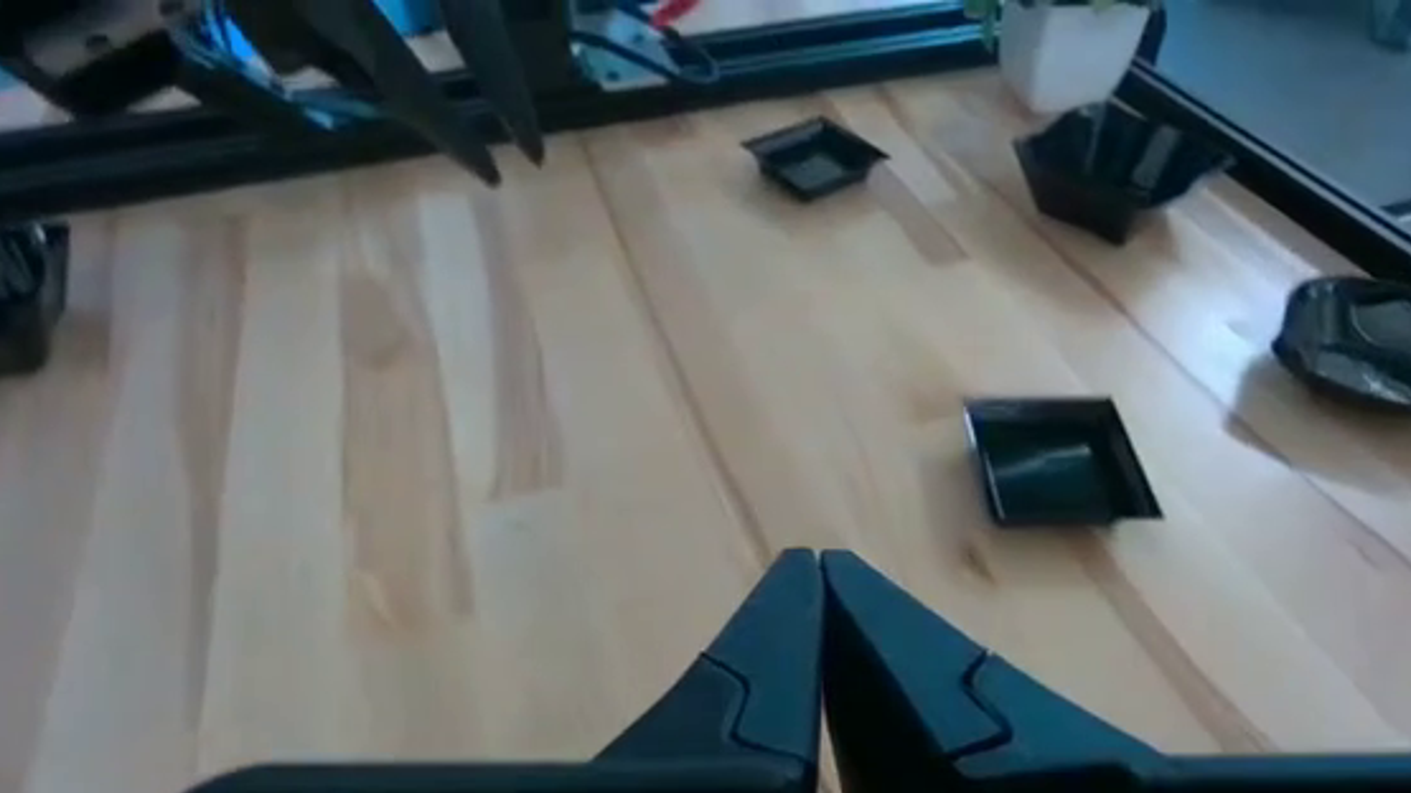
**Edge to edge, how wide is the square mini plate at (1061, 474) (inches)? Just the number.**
2.3

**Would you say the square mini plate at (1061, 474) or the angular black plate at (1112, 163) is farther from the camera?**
angular black plate

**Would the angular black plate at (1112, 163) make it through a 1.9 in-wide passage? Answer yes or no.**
No.

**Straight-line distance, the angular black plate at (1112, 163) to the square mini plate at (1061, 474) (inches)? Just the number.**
8.9

